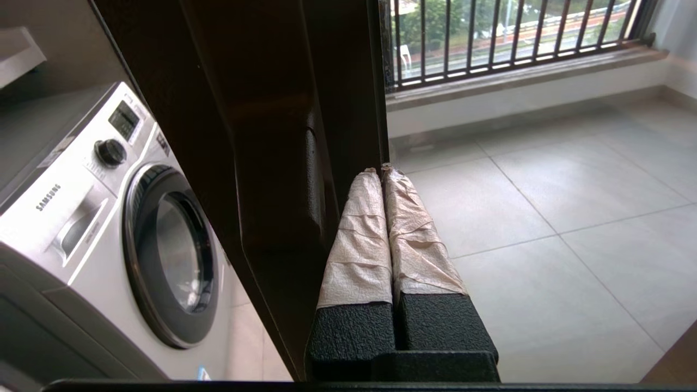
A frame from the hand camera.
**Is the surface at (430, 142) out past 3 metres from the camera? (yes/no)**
no

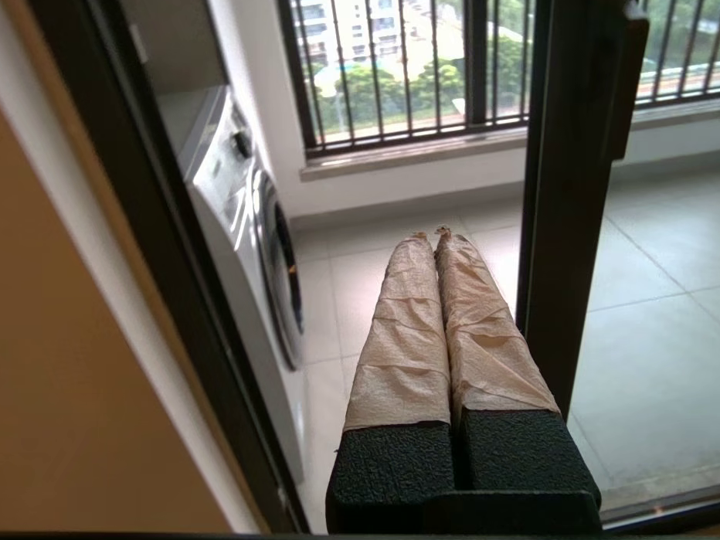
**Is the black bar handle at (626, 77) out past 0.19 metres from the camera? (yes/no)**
yes

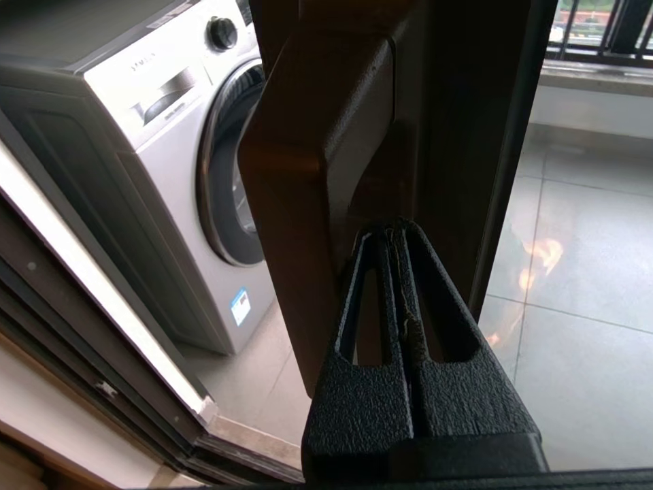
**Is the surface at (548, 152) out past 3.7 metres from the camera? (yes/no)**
no

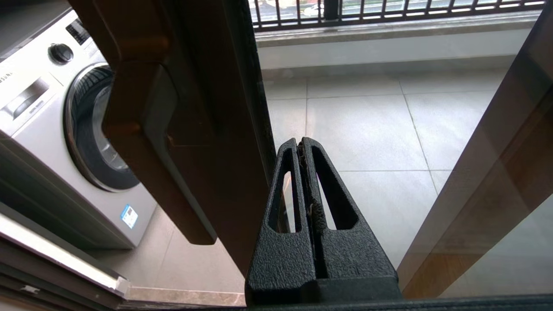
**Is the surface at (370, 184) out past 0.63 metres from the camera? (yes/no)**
yes

